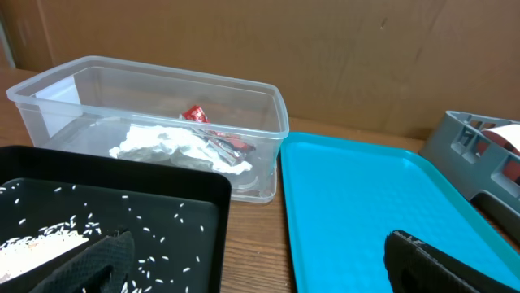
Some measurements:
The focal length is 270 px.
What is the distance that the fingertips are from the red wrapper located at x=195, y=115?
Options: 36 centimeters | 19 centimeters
36 centimeters
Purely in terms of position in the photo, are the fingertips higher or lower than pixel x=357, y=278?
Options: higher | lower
higher
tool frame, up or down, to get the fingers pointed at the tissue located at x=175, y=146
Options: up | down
down
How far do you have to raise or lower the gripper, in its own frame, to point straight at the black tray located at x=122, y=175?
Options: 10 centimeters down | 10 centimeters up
10 centimeters down
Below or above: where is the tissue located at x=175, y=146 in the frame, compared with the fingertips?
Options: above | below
above
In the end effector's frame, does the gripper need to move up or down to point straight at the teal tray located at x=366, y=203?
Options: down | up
down
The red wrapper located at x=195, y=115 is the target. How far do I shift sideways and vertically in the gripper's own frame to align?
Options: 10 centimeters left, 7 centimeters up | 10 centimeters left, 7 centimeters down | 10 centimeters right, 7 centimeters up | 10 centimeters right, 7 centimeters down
10 centimeters left, 7 centimeters down
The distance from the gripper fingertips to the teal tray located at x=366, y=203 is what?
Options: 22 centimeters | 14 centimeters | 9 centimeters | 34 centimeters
34 centimeters
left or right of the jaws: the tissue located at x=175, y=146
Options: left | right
left
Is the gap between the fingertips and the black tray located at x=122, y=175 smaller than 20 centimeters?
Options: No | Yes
No
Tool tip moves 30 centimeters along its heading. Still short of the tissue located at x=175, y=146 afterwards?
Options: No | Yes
No
